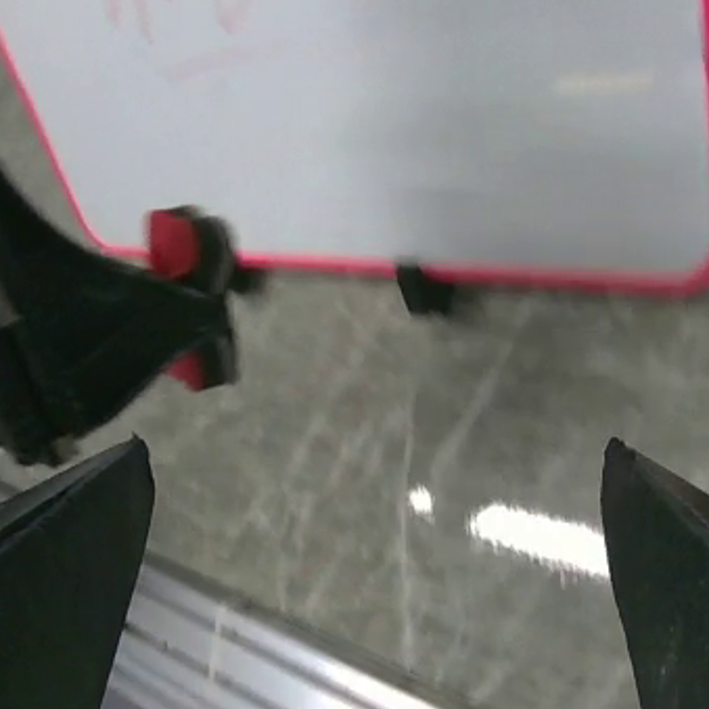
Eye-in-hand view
Q1. How much distance separates the camera from the whiteboard at x=448, y=65?
A) 0.326 meters
B) 0.160 meters
A1. A) 0.326 meters

Q2. Estimate how far the whiteboard at x=448, y=65 sits to the left or right of the gripper tips.
A) 0.022 meters right
B) 0.022 meters left
A2. A) 0.022 meters right

